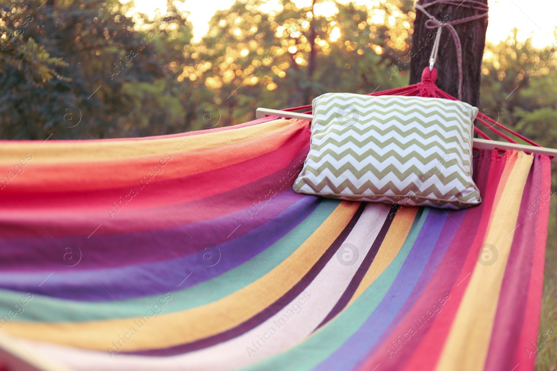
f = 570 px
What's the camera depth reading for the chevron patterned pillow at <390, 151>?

Around 1.51 metres.

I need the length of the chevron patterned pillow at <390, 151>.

Around 0.43 metres.

